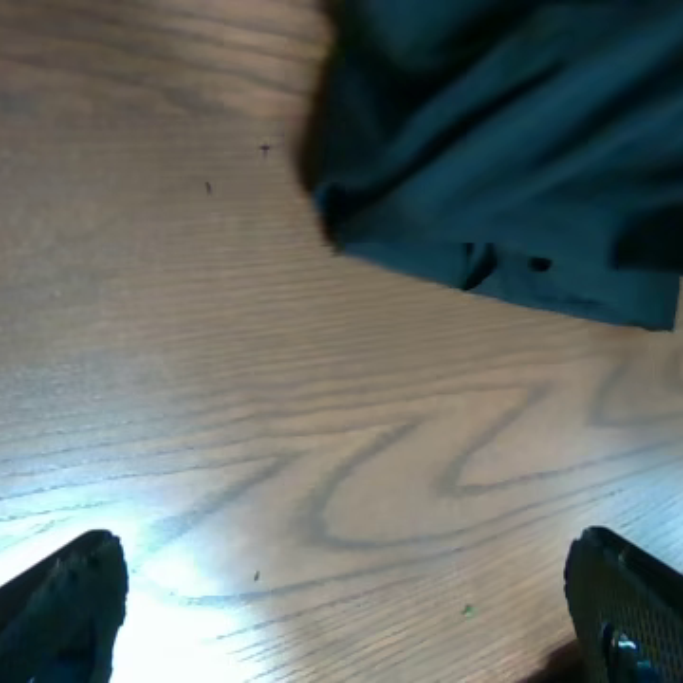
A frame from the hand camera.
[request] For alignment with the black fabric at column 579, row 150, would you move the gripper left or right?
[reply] right
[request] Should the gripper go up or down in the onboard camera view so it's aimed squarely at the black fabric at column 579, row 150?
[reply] up
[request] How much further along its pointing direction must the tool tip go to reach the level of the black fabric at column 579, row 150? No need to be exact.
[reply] 26 cm
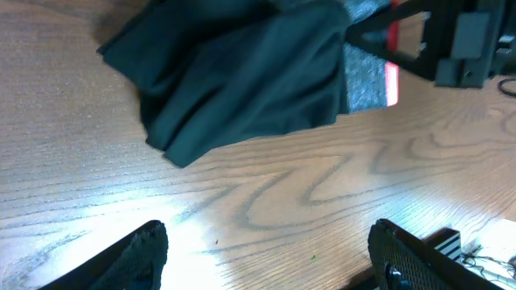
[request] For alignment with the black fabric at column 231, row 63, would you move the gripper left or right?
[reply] left
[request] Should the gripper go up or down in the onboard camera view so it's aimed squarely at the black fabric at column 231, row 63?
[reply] up
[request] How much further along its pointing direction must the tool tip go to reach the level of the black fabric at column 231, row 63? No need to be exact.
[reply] 17 cm
